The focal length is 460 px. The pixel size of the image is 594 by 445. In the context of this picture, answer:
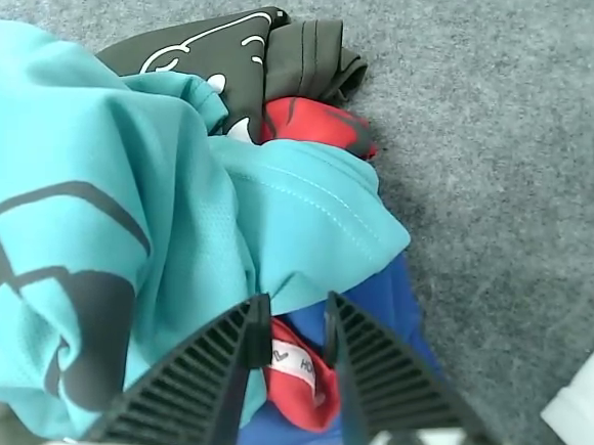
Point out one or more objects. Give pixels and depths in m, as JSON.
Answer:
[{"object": "red shirt", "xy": [314, 126], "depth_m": 0.197}, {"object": "teal shirt", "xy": [125, 186], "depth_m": 0.116}, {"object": "blue shirt", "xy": [391, 294], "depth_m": 0.180}, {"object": "black shirt", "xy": [206, 43], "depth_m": 0.225}]

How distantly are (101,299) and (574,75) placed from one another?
10.24 inches

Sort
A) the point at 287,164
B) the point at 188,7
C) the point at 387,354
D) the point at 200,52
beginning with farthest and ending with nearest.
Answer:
the point at 188,7
the point at 200,52
the point at 287,164
the point at 387,354

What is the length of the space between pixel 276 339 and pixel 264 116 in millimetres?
104

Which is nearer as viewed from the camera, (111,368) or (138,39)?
(111,368)

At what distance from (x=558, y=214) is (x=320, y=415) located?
0.504ft

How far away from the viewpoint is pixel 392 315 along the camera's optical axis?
0.583 ft

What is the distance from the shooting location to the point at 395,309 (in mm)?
183

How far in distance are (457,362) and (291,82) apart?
5.94 inches

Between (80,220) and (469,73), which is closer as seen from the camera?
(80,220)

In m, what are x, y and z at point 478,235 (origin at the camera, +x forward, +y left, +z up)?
(0.231, -0.091, -0.007)

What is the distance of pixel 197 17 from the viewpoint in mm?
303

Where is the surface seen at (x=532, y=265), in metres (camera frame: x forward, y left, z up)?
(0.223, -0.113, -0.021)

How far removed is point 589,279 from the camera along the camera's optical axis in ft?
0.712

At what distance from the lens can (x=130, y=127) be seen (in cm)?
12.4

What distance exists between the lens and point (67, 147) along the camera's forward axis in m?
0.111

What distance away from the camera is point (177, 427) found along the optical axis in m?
0.083

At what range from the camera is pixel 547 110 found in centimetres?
24.6
